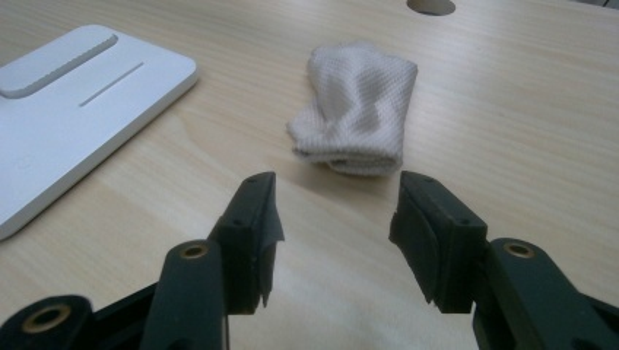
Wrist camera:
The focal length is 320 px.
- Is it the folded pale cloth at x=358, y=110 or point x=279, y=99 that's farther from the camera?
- Point x=279, y=99 is further away.
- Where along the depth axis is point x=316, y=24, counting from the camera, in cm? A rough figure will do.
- I'd say 30 centimeters.
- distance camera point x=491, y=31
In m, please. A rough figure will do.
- Around 0.30 meters.
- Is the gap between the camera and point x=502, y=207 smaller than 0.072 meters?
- No
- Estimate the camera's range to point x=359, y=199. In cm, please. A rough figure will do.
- Maybe 18 centimeters.
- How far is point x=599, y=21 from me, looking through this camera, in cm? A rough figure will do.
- About 31 centimeters from the camera.
